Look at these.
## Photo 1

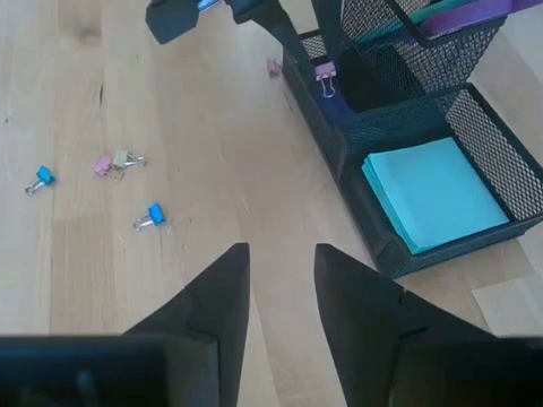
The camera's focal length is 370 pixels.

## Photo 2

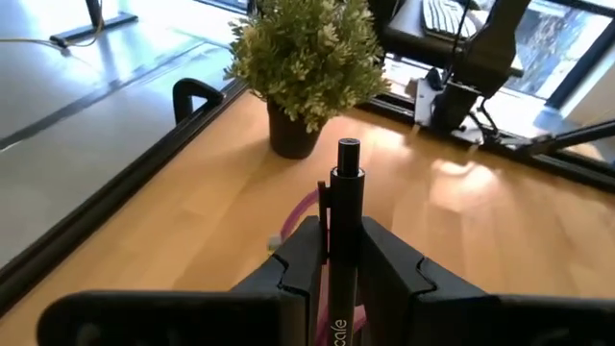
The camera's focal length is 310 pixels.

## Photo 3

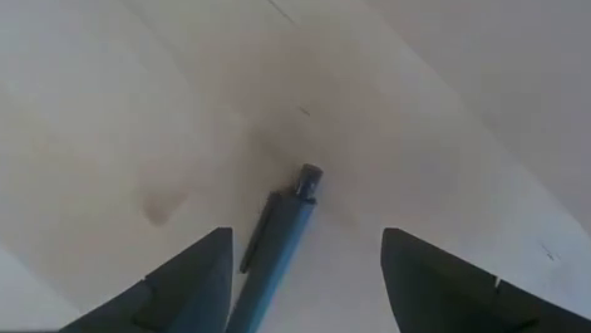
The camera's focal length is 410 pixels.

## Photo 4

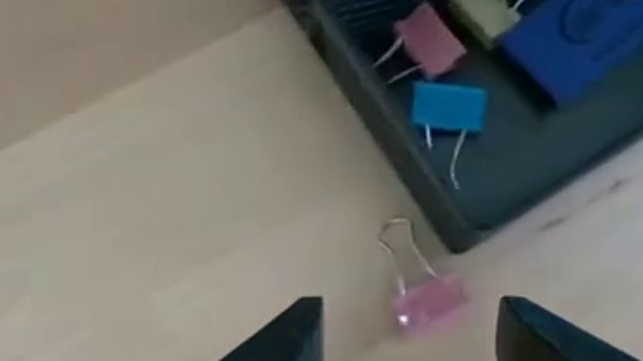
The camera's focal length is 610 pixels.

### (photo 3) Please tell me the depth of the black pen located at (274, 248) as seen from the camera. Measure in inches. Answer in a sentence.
The distance between the lens and the black pen located at (274, 248) is 5.0 inches.

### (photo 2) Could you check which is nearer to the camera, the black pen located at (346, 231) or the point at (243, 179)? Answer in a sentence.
Between the black pen located at (346, 231) and the point at (243, 179), the one more in the foreground is the black pen located at (346, 231).

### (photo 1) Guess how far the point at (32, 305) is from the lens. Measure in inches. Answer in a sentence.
From the lens, the point at (32, 305) is about 9.5 inches away.

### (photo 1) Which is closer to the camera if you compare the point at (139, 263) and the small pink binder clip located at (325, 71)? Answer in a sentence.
In the depth comparison of the point at (139, 263) and the small pink binder clip located at (325, 71), the closer one is the point at (139, 263).

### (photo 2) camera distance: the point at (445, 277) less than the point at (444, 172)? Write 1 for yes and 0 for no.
1

